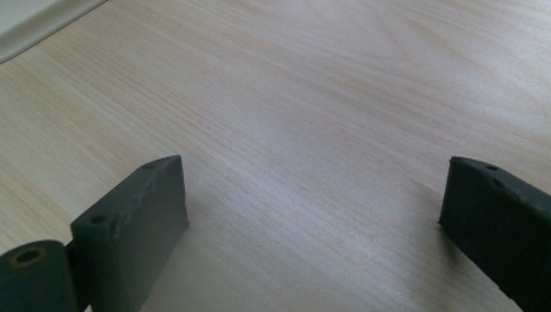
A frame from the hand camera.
Operator: Pixel (x=466, y=197) further away than pixel (x=284, y=59)?
Robot: no
Operator: What is the distance between the camera and pixel (x=218, y=175) in centimetres?
Robot: 11.7 centimetres
Operator: How far away from the viewer does pixel (x=291, y=304) sit in centimetres?
Robot: 9.5 centimetres
Operator: I want to know how far pixel (x=284, y=141) is from the camera. Answer in centimetres.
Robot: 12.5 centimetres
Operator: Tell me the distance between the camera and pixel (x=303, y=220). Answer in centimetres.
Robot: 10.8 centimetres
